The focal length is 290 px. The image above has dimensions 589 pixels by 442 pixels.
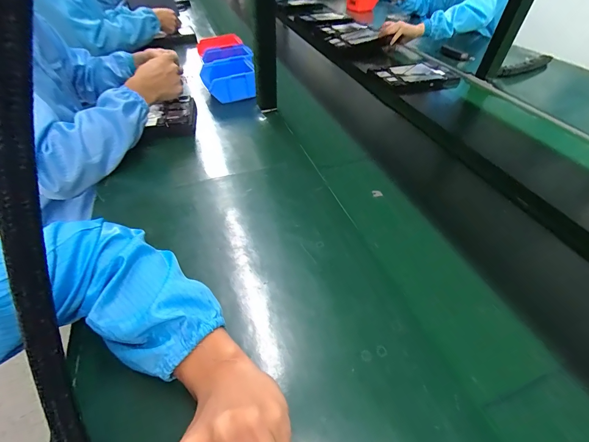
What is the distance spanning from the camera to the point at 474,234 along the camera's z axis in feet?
3.30

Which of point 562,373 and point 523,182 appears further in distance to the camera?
point 523,182

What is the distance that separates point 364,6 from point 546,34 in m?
0.90

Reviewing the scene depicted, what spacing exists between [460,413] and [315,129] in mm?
772

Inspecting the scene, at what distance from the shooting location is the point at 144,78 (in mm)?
569

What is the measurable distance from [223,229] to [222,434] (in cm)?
29.7

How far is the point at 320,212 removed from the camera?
1.605ft

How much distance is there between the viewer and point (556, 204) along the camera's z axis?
0.88m

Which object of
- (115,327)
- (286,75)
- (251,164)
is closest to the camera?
(115,327)

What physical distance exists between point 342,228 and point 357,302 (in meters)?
0.13

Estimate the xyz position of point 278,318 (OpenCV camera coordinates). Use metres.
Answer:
(-0.019, 0.119, 0.354)

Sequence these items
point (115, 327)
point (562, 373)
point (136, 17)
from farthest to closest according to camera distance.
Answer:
1. point (136, 17)
2. point (562, 373)
3. point (115, 327)

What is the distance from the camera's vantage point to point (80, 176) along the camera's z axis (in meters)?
0.51

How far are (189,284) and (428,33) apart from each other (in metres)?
1.19

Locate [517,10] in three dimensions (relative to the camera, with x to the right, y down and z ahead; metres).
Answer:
(0.560, -0.530, 0.736)

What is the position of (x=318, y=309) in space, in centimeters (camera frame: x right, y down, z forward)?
(3.0, 11.0, 36.3)

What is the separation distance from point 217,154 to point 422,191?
2.659ft

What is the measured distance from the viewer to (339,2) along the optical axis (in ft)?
5.78

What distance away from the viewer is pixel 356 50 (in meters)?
1.10

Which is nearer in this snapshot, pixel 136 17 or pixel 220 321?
pixel 220 321

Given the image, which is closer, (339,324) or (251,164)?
(339,324)

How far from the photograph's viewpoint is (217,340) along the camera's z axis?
0.29 m

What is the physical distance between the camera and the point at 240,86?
747 mm
